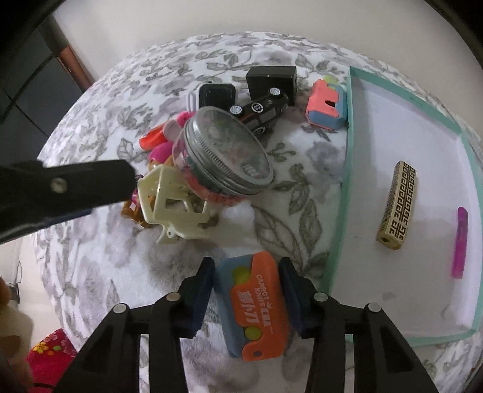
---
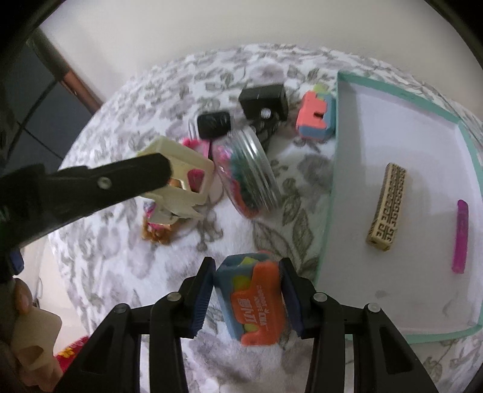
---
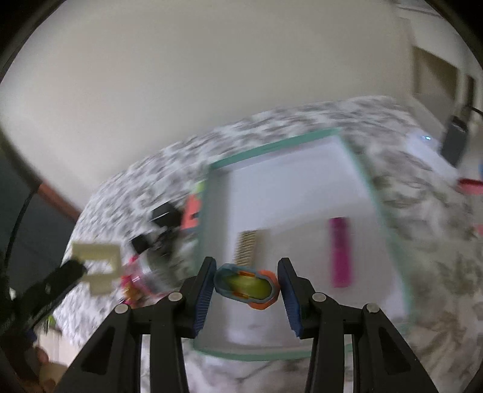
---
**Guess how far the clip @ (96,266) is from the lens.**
37 cm

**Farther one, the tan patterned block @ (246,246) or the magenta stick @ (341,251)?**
the tan patterned block

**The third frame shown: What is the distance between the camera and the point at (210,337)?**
19 cm

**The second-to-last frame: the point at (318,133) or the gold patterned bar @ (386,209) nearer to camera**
the gold patterned bar @ (386,209)

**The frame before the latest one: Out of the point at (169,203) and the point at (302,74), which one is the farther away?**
the point at (302,74)

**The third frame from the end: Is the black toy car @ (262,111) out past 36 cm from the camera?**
no

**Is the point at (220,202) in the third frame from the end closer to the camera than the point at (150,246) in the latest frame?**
yes

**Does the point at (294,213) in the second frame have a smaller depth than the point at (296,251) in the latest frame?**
yes

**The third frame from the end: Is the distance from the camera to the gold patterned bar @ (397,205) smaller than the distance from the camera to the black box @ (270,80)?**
yes

